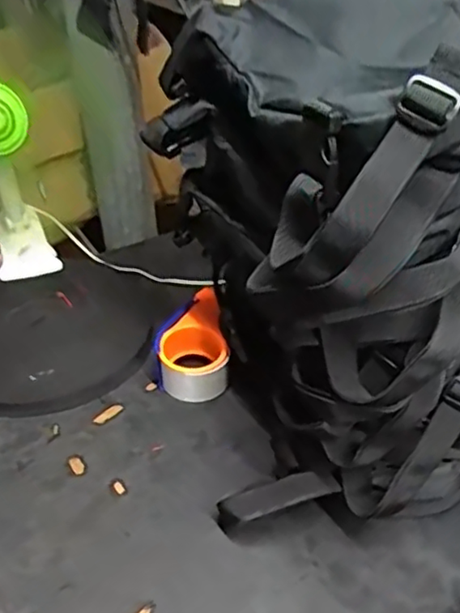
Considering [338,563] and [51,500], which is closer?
[338,563]

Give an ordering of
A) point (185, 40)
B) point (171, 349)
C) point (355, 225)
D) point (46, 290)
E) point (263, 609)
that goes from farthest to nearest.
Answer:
1. point (46, 290)
2. point (171, 349)
3. point (185, 40)
4. point (263, 609)
5. point (355, 225)

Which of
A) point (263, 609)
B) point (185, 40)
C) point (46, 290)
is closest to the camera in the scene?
point (263, 609)

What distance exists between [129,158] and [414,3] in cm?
83.7

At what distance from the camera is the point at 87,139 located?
1.285m

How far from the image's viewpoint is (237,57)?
51.1 centimetres

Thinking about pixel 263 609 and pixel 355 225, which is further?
pixel 263 609

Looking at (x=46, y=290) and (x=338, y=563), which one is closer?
(x=338, y=563)

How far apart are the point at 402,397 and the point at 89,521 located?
32.4 cm

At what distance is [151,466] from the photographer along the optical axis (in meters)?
0.640

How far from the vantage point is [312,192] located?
41.9 cm

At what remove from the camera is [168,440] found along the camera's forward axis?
0.666 metres

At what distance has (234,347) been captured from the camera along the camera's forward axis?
71.4cm

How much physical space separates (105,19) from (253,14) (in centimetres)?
51.1

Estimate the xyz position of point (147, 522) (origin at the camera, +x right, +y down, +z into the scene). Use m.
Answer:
(-0.080, 0.209, 0.580)

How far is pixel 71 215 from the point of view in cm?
145.1

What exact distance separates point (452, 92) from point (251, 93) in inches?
6.89

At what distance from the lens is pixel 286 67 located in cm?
51.4

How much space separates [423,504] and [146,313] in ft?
1.391

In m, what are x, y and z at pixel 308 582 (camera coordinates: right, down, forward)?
(0.070, 0.247, 0.525)

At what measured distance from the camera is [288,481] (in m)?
0.547

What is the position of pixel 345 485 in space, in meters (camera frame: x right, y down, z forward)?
(0.105, 0.163, 0.546)

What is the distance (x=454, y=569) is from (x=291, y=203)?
0.362m
